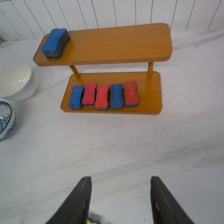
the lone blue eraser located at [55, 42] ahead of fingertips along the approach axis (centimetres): 23.4
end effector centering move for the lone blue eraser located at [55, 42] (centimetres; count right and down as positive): -13.9, -9.2
